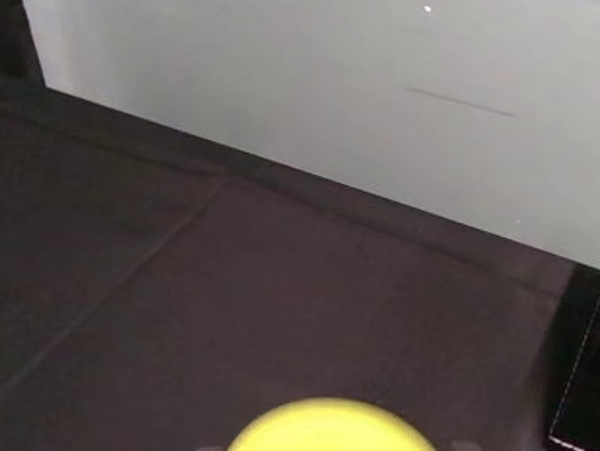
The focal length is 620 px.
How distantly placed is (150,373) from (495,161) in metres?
0.486

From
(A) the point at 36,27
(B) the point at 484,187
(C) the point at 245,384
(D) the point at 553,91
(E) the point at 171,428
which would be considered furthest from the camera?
(A) the point at 36,27

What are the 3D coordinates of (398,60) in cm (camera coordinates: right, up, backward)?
(10.6, 17.8, -68.3)

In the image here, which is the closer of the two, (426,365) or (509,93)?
(426,365)

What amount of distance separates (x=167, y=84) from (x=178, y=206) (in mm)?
486

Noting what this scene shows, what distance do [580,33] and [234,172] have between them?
0.346 meters

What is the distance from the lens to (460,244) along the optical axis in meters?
0.416

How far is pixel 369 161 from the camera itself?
0.773m

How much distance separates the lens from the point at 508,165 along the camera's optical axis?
0.682 metres

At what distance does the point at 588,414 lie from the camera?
0.270 meters

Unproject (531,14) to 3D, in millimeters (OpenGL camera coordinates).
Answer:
(215, 195, -587)

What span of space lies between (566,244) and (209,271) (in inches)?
18.34

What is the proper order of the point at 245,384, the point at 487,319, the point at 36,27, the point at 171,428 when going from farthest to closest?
the point at 36,27, the point at 487,319, the point at 245,384, the point at 171,428

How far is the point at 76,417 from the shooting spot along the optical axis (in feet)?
1.016

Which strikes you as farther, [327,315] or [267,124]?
[267,124]

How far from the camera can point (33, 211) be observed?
0.441 metres

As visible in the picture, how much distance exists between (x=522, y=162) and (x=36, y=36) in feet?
2.454

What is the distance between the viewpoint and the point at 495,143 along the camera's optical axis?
67.6 centimetres

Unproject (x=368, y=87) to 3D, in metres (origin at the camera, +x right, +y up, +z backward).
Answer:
(0.078, 0.157, -0.720)

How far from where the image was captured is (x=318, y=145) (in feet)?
2.638

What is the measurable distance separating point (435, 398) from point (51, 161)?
1.143 ft

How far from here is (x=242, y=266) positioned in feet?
1.306

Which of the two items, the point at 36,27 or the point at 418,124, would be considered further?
the point at 36,27
